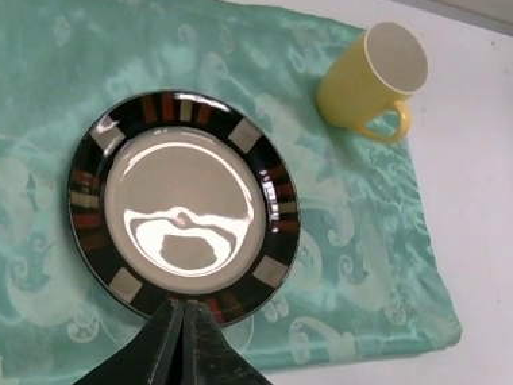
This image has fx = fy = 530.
measured fingertip distance to the cloth at (8,56): 398 mm
finger-to-plate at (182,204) gap: 349 mm
